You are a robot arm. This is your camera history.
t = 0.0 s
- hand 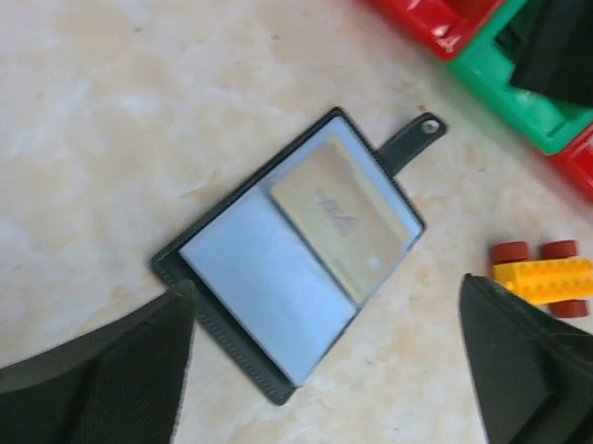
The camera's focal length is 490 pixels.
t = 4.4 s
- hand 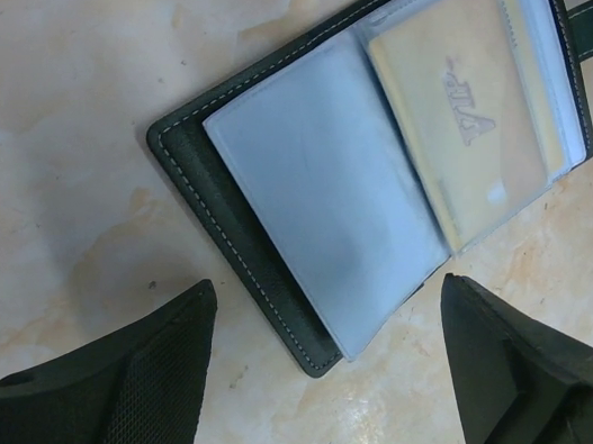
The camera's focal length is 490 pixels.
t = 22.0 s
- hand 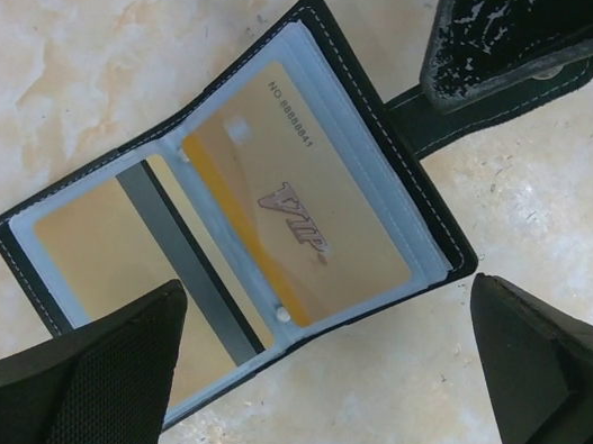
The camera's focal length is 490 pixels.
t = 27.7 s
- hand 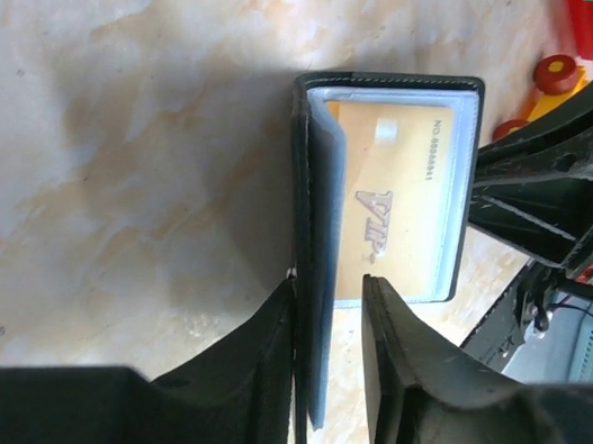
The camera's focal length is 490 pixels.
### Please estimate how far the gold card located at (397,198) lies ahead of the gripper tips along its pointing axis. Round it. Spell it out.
five centimetres

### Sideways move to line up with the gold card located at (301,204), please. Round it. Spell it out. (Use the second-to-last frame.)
one centimetre to the left

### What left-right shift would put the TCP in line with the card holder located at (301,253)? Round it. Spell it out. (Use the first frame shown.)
two centimetres to the left

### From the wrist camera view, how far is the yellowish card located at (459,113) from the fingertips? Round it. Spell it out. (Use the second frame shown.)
eight centimetres

